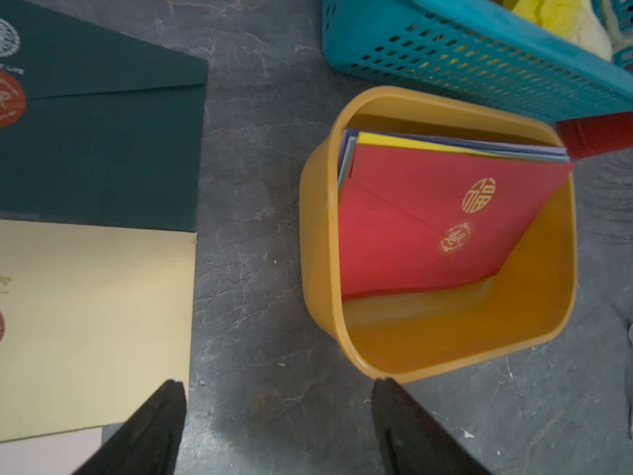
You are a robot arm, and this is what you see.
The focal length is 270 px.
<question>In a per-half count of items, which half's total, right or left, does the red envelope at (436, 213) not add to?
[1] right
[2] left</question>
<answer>[2]</answer>
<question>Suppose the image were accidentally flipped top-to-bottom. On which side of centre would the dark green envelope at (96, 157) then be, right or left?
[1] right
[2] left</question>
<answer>[2]</answer>
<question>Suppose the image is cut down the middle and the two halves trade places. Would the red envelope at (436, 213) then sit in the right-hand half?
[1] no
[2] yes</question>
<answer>[1]</answer>
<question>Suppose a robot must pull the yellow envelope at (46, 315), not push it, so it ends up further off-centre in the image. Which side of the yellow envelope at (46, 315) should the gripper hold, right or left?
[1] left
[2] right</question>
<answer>[1]</answer>
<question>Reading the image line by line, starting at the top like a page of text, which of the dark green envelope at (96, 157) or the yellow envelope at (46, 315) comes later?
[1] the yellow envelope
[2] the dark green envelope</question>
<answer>[1]</answer>
